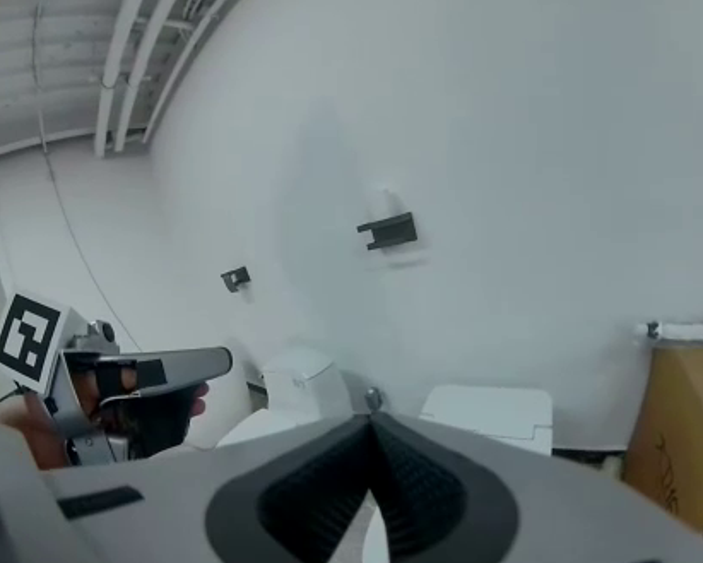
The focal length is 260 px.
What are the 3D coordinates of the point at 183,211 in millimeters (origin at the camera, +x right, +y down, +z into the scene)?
(-1366, -572, 1894)

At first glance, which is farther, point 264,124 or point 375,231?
point 264,124

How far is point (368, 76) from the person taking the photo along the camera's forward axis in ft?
2.42

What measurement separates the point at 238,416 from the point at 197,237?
139.5 cm

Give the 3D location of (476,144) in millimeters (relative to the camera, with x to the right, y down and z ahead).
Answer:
(348, -391, 637)

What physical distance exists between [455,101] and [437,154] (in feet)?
0.54

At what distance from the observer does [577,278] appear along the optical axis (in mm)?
581

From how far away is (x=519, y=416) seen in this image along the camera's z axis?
1.974ft

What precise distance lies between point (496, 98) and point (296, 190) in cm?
83.2

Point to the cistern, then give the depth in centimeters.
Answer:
[495,409], 66.4 centimeters

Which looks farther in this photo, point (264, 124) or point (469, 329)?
point (264, 124)

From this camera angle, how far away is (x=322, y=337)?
1.33 m

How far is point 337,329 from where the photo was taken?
1.23 m

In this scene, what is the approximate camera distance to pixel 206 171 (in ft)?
4.97

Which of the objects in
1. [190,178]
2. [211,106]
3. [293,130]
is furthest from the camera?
[190,178]

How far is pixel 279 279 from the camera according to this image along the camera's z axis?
1373 mm

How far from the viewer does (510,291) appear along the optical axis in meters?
0.71

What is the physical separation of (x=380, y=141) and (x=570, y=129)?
1.858ft
